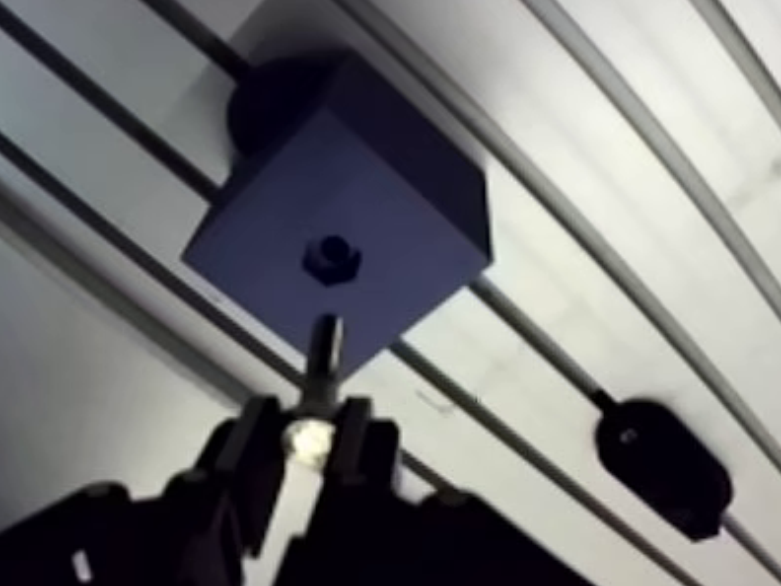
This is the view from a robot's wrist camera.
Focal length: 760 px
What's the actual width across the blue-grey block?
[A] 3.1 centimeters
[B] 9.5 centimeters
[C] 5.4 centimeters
B

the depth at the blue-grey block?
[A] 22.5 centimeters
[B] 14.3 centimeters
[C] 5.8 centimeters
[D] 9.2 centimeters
A

